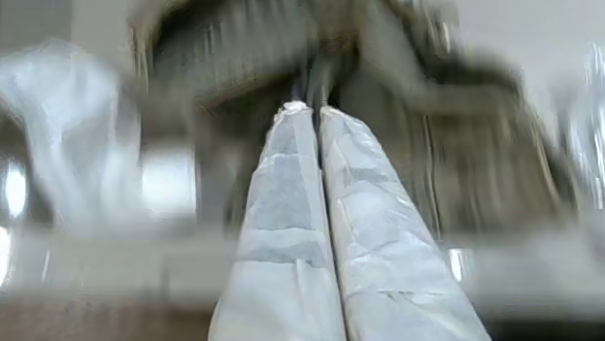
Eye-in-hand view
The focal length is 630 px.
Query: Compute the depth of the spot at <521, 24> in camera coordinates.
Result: ~20.8 in
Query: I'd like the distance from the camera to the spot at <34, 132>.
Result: ~15.9 in
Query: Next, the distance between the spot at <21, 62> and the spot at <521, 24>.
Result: ~15.2 in
